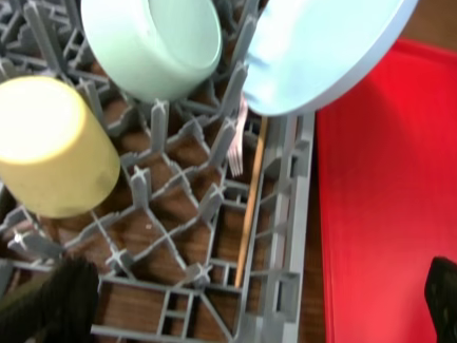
spatial distance the small yellow cup seen at (42, 140) to the fork seen at (234, 157) (centimetres): 16.0
the fork vs the small yellow cup nearer: small yellow cup
the small yellow cup measured length (centimetres): 9.8
